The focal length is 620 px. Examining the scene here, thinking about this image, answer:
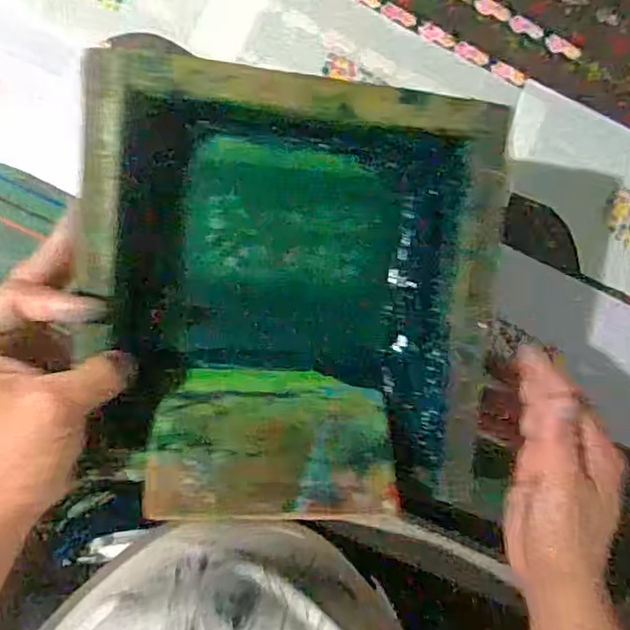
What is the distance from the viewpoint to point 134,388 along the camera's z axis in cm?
37.0

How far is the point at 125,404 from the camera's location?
1.202 feet

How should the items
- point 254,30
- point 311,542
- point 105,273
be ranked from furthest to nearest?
point 254,30, point 311,542, point 105,273

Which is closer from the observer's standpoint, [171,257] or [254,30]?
[171,257]

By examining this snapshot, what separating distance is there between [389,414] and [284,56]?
33.6 centimetres

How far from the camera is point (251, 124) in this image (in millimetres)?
393

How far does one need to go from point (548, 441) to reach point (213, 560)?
23.6 centimetres

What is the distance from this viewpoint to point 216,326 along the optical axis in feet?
1.33

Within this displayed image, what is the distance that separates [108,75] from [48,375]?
0.555 ft

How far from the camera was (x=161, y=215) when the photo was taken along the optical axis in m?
0.38

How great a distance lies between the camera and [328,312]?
422 mm

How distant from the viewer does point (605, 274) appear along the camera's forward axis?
22.98 inches

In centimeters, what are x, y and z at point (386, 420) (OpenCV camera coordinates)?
(4.5, 6.7, 39.8)

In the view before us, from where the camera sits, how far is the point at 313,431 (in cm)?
38.5

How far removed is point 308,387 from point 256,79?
7.71 inches

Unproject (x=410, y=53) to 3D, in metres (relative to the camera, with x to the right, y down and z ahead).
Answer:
(0.087, -0.239, 0.568)

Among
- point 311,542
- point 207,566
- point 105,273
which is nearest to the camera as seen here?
point 105,273

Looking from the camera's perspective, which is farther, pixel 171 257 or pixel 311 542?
pixel 311 542

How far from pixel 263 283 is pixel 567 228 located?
12.53 inches

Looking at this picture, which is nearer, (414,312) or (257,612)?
(257,612)

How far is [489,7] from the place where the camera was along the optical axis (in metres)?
0.59

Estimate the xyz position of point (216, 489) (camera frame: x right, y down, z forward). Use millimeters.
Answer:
(-56, 100, 357)

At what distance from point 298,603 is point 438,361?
6.96 inches
